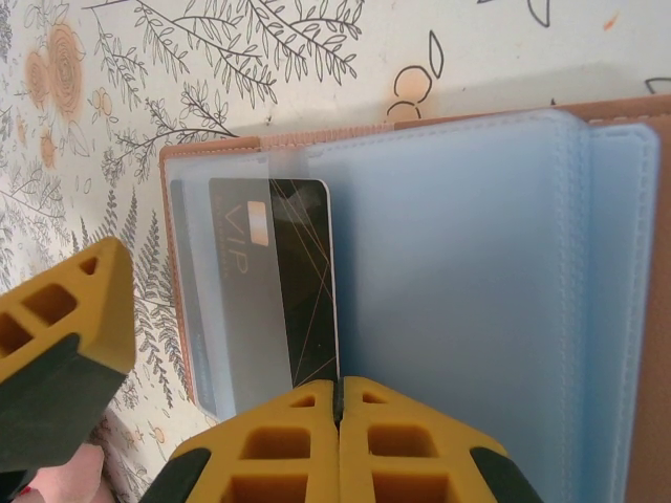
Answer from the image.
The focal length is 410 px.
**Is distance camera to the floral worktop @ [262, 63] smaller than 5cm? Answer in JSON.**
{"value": false}

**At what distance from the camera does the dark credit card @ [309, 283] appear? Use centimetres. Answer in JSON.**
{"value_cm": 10.1}

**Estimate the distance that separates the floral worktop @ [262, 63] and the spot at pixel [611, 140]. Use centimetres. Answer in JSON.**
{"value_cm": 9.1}

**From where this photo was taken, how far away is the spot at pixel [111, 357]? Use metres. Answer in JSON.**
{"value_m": 0.115}

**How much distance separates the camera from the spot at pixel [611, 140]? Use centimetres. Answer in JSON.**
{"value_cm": 6.1}

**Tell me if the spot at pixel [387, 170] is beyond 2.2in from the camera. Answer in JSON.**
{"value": true}

